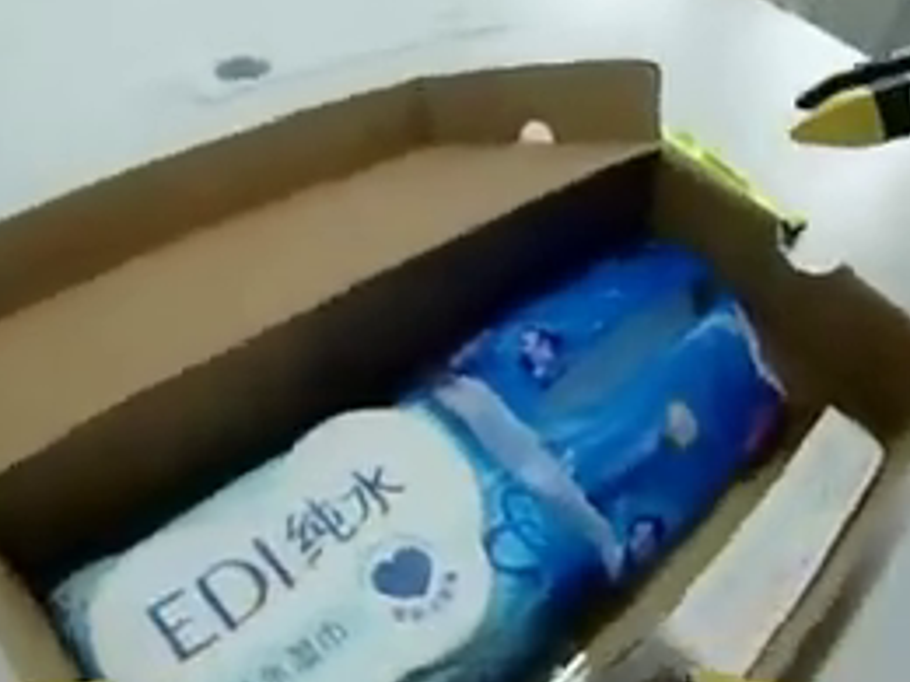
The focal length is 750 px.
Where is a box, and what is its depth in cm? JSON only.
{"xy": [89, 361], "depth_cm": 20.9}
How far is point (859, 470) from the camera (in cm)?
21.2
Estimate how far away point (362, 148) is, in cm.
38.0
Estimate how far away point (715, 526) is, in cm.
26.8
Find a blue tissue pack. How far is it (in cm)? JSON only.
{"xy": [344, 606], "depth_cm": 17.6}
